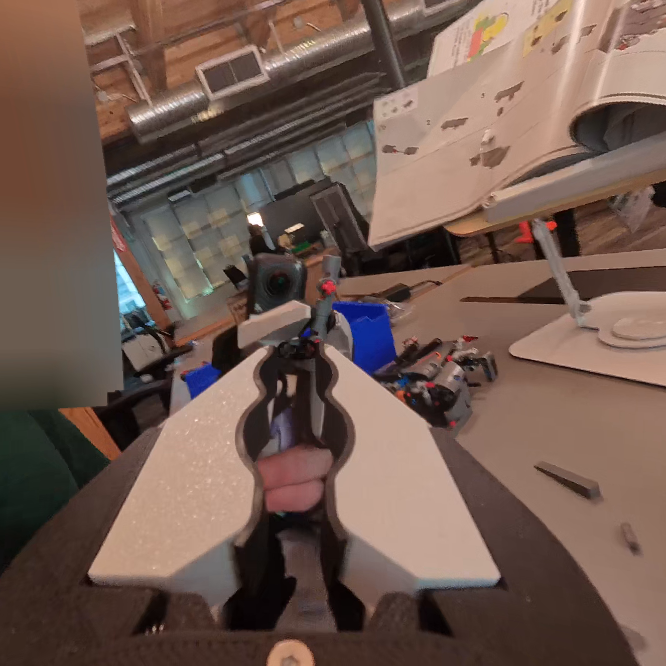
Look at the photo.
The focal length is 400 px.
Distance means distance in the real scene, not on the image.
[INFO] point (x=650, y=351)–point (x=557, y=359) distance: 7 centimeters.
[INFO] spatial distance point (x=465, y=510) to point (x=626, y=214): 307 centimeters.
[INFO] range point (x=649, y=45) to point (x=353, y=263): 176 centimeters.
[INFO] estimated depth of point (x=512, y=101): 46 centimeters.
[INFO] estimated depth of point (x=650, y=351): 40 centimeters.
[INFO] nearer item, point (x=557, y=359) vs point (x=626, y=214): Point (x=557, y=359).
